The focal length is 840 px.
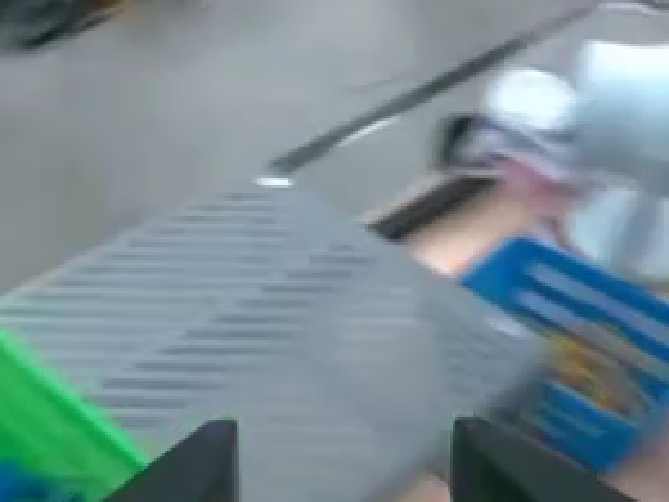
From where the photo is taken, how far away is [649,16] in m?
3.093

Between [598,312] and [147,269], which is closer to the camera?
[147,269]

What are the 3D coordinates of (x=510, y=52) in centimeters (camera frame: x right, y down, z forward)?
(58.2, -65.7, 287.2)

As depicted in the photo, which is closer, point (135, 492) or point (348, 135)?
point (135, 492)

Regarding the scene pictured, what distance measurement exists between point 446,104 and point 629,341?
2.111m

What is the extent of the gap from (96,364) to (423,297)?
0.165 metres

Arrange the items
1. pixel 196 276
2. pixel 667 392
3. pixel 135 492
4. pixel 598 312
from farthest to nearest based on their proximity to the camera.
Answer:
pixel 598 312
pixel 667 392
pixel 196 276
pixel 135 492

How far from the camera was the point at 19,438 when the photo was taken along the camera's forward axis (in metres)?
0.348

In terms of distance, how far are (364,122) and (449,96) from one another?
30.7 cm

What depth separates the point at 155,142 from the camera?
242.7 centimetres

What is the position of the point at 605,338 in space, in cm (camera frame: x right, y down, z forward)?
(18.1, 5.9, 57.1)

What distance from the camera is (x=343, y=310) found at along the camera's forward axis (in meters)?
0.420

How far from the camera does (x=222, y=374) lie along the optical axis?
0.387 meters

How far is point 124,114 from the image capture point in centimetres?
255.9

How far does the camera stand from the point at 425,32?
9.842 ft

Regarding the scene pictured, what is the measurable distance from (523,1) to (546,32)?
24.8cm

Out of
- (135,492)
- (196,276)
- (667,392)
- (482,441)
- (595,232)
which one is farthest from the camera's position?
(595,232)

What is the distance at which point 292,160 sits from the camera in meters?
2.370

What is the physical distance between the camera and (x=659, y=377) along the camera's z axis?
1.779 feet

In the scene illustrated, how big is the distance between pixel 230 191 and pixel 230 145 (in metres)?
1.954

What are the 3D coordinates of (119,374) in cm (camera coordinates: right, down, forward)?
(-10.2, 5.9, 38.7)

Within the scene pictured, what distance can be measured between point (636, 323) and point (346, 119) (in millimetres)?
2038

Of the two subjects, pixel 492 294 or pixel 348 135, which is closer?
pixel 492 294
